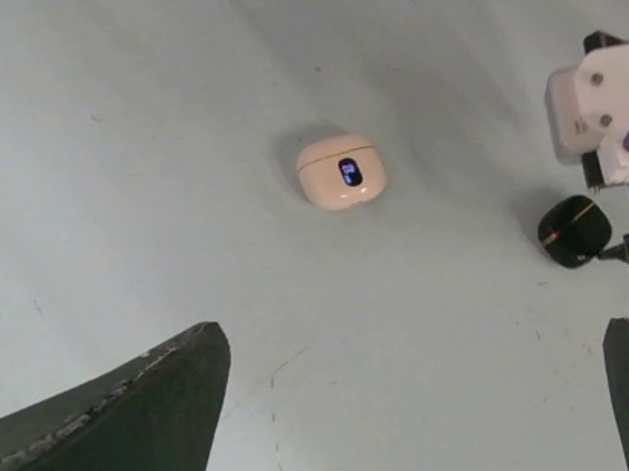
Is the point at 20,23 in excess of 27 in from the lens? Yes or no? No.
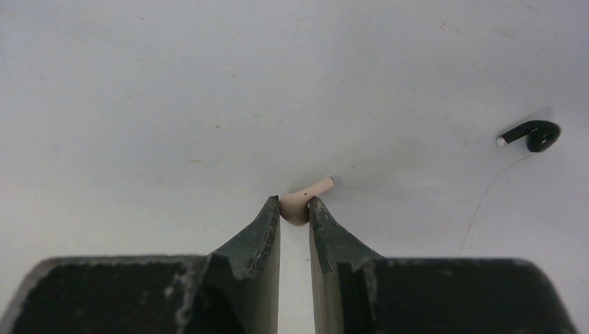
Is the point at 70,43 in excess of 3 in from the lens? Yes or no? Yes.
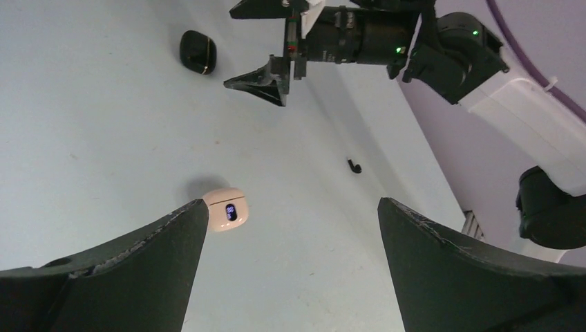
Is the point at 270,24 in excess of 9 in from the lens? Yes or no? Yes.
